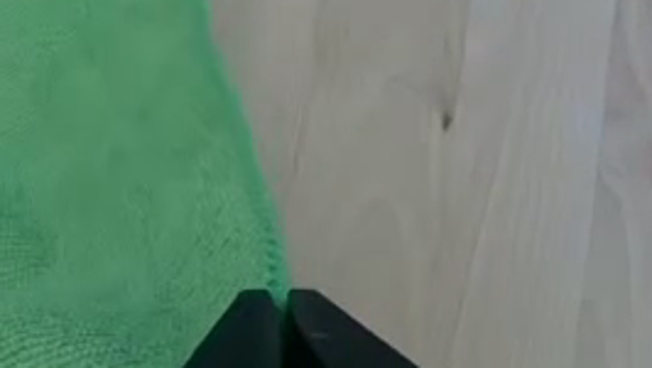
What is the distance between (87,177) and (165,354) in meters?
0.06

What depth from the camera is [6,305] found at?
0.676 feet

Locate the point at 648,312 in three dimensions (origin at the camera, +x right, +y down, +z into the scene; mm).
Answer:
(97, 40, 260)

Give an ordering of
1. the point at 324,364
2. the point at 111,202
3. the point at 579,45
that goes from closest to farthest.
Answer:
the point at 324,364 → the point at 111,202 → the point at 579,45

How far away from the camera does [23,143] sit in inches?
9.19

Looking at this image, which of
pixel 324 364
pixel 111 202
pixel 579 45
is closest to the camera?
pixel 324 364

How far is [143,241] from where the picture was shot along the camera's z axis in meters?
0.23

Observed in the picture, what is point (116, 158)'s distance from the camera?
0.24 m

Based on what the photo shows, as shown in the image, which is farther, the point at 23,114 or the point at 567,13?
the point at 567,13

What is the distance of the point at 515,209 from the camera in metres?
0.26

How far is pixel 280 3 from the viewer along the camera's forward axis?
0.26 m

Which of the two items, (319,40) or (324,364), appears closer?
(324,364)

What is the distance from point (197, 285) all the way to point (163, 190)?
3.1 centimetres

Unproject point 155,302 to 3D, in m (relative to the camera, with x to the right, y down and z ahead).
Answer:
(-0.051, 0.035, 0.230)

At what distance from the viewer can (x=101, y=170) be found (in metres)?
0.23

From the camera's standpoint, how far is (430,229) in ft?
0.83

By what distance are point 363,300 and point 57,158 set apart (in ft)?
0.34

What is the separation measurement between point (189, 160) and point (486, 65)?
9.9 cm

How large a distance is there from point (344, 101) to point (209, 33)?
48 mm

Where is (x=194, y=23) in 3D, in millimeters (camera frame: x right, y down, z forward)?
(-42, -51, 248)

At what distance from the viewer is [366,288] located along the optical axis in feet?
0.81

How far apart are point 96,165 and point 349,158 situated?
78 millimetres

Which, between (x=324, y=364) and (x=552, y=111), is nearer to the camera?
(x=324, y=364)
